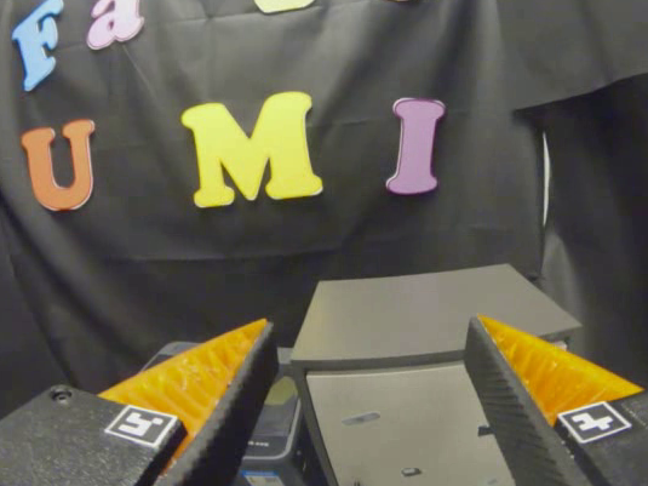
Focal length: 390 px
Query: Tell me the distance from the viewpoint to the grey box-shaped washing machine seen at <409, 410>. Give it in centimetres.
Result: 45 centimetres
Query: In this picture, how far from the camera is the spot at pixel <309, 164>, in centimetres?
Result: 99 centimetres
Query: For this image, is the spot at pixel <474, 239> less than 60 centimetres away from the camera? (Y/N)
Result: N
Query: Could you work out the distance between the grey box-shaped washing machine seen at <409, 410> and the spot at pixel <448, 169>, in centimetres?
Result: 74 centimetres
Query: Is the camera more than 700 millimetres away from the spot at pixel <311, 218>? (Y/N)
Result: Y
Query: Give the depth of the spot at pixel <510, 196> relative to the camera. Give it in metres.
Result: 0.95 metres
